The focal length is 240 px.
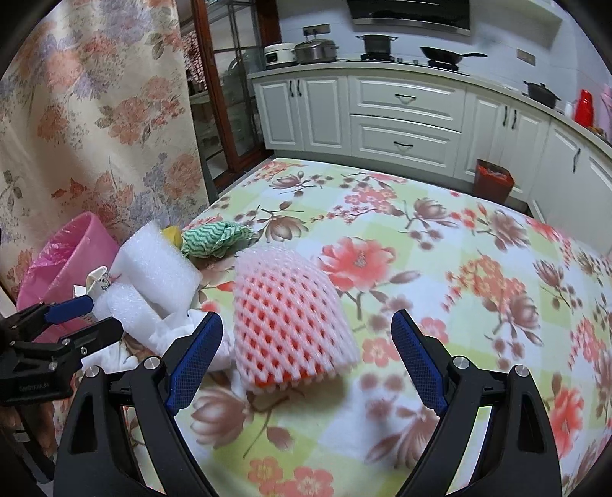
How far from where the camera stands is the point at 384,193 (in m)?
0.31

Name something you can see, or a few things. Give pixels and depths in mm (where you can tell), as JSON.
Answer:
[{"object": "green zigzag cloth", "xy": [214, 239], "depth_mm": 245}, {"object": "foam net", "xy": [287, 321]}]

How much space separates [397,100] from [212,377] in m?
1.54

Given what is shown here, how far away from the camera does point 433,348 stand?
0.259 ft

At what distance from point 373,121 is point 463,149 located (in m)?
0.60

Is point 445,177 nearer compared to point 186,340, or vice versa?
point 186,340

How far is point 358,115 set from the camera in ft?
4.35

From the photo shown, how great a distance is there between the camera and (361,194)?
317mm

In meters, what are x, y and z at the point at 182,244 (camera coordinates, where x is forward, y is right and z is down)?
(0.265, -0.156, -0.010)

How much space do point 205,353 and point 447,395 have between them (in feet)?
0.32

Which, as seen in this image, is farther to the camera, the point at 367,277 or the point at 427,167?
the point at 427,167

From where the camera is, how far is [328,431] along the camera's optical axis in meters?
0.13

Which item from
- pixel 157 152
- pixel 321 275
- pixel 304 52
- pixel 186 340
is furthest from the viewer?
pixel 304 52

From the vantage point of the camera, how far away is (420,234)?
0.816ft

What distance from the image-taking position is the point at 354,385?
14.9 cm

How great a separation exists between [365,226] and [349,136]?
1440mm

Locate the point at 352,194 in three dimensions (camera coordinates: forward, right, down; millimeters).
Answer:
(318, 63, -81)

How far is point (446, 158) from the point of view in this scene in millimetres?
1214
